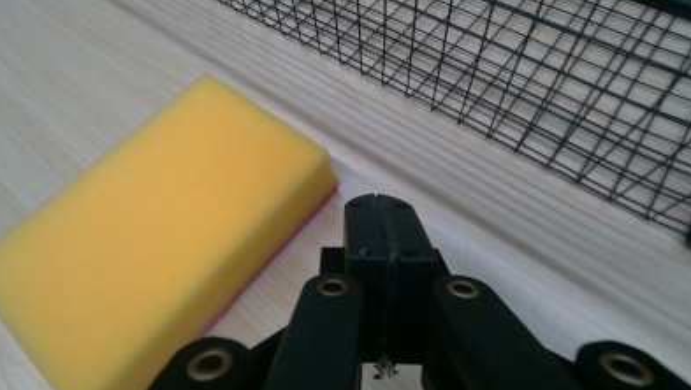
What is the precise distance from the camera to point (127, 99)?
19.6 cm

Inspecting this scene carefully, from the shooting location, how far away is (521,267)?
13.9 cm

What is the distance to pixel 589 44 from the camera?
0.183 meters

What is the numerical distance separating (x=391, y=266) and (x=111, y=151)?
0.403 ft

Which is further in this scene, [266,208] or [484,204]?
[484,204]

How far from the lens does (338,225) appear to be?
0.502 ft

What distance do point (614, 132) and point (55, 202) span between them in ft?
0.692

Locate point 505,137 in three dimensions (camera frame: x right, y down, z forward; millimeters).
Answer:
(68, -24, 165)

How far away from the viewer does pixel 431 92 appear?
0.180 m

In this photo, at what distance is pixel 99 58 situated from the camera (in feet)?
0.696

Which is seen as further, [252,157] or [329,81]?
[329,81]

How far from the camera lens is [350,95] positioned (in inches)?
7.22

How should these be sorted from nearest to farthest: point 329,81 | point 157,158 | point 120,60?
point 157,158
point 329,81
point 120,60

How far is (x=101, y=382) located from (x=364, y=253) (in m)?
0.088

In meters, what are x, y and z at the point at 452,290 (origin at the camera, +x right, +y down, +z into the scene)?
(0.019, 0.017, 0.070)

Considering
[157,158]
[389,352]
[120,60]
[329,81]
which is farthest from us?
[120,60]

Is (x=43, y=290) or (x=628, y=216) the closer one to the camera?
(x=43, y=290)

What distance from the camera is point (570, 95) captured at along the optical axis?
6.69 inches

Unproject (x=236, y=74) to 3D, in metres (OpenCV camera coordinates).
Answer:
(-0.056, -0.062, 0.197)

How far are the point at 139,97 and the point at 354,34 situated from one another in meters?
0.117

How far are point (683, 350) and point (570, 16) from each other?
15.5cm

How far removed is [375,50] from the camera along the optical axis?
0.640 feet

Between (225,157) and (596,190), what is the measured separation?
5.55 inches
